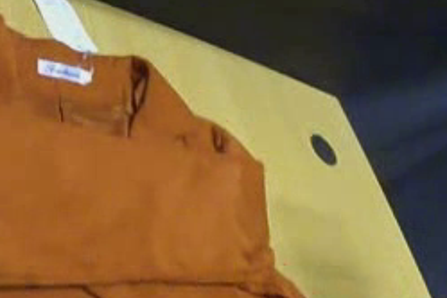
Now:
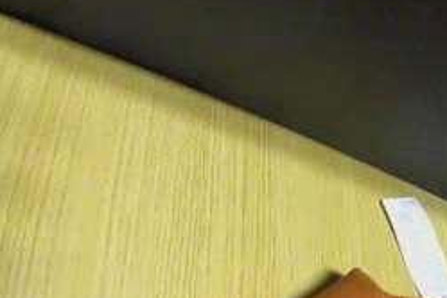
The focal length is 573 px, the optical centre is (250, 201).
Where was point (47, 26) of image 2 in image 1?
out of view
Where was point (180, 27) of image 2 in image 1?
out of view
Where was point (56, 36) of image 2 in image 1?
out of view
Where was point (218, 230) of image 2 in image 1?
out of view
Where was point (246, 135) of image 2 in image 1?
out of view
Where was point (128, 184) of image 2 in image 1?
out of view
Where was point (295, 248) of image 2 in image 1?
out of view
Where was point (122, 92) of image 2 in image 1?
out of view
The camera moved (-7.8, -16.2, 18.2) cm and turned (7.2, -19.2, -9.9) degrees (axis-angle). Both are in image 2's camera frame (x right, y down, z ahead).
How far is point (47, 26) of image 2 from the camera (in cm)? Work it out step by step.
In image 1: out of view, so can't triangulate
Depth ≈ 23.1 cm
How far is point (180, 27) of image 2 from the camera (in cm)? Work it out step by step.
In image 1: out of view, so can't triangulate
Depth ≈ 22.5 cm
